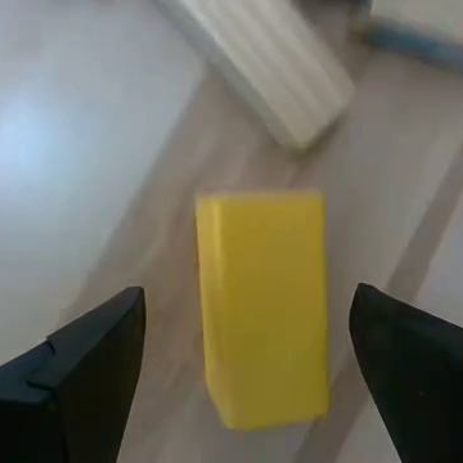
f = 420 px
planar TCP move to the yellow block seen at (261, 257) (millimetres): right 3; up 15
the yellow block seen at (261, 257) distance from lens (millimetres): 102
